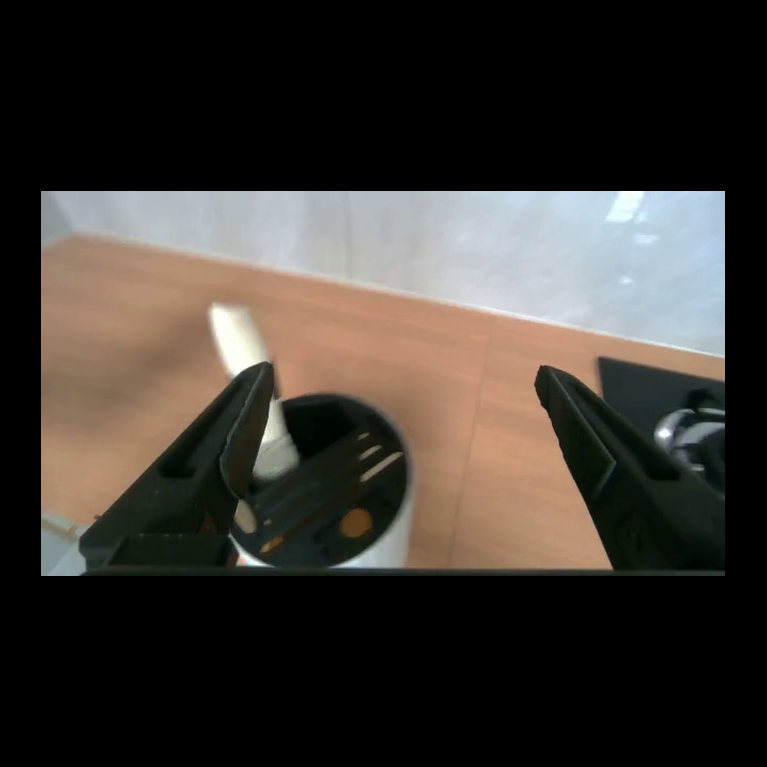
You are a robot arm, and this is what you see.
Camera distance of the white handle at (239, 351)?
21.6 centimeters
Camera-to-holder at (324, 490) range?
24.8 centimeters
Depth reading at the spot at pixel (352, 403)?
29.4 centimeters
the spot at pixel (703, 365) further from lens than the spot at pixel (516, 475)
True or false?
True
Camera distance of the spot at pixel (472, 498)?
46.7 centimeters
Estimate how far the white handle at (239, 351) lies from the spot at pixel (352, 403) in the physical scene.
10.7 centimeters
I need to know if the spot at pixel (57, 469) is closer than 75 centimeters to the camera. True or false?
True
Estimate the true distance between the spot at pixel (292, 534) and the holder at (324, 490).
3.5 centimeters
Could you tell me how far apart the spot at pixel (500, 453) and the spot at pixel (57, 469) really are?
64.3 centimeters
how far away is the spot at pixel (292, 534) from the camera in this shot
22.7 centimeters
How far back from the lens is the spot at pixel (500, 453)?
50.6 centimeters
